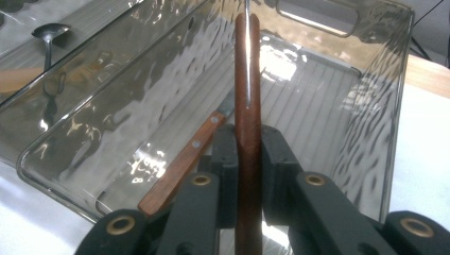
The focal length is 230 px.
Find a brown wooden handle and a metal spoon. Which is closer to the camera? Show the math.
Brown wooden handle: at (158, 197), depth ~ 16.6 cm
Metal spoon: at (49, 31), depth ~ 23.9 cm
Depths: 16.6 < 23.9
Answer: brown wooden handle
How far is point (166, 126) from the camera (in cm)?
20.2
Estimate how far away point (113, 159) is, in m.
0.164
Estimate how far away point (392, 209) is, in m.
0.181
